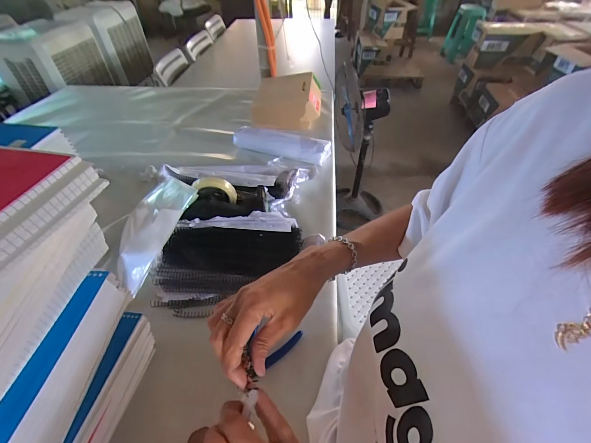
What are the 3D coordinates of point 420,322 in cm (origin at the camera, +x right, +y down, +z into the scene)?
(9.6, 7.7, 22.2)

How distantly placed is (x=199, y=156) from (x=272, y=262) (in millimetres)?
443

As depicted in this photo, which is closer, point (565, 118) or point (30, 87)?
point (565, 118)

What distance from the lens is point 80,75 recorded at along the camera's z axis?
1471 millimetres

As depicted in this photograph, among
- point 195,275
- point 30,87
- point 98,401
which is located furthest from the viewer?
point 30,87

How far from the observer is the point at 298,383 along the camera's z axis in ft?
1.471

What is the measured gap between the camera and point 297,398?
434 millimetres

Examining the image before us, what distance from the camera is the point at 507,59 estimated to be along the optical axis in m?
1.819

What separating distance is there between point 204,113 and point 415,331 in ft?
3.502

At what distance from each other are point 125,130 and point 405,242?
1006 mm

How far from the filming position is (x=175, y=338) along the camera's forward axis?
0.478m

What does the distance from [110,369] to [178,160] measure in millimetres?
618

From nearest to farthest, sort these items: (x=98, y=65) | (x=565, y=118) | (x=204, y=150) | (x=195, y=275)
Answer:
(x=565, y=118), (x=195, y=275), (x=204, y=150), (x=98, y=65)

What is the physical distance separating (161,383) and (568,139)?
54.4cm

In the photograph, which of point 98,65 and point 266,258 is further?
point 98,65

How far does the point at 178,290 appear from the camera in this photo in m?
0.554

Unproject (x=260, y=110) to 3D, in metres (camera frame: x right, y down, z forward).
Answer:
(-0.109, -0.345, 0.908)

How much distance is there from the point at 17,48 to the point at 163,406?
1.660m

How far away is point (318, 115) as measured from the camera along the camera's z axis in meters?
0.965

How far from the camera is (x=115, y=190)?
2.511 ft

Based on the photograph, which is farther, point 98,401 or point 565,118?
point 98,401

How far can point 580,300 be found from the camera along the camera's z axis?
5.58 inches

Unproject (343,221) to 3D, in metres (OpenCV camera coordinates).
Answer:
(0.280, -0.001, 1.715)
